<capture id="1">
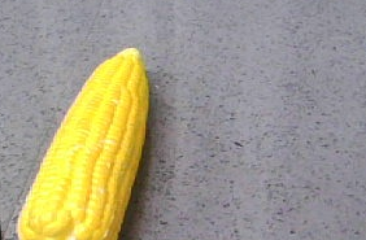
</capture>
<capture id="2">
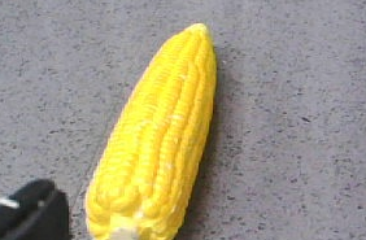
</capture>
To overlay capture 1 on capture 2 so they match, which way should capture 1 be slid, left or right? Right.
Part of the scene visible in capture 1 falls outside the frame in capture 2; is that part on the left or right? Right.
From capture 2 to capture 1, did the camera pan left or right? Right.
